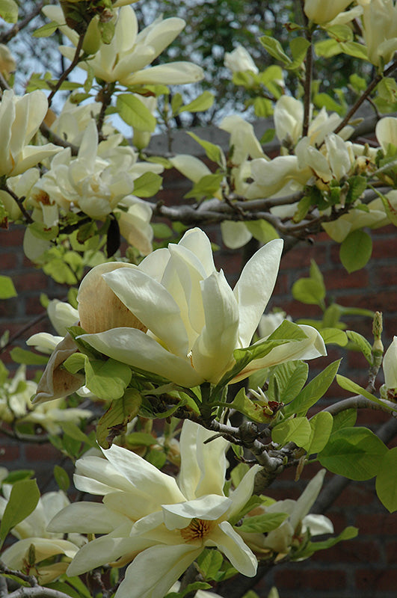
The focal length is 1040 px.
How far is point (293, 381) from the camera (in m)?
0.614
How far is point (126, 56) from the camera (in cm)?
91.6
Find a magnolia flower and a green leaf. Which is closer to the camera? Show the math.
Magnolia flower: at (194, 314), depth: about 56.2 cm
Green leaf: at (353, 454), depth: about 64.2 cm
Compare the depths: 56.2 < 64.2
Closer: magnolia flower
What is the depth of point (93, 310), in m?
0.569
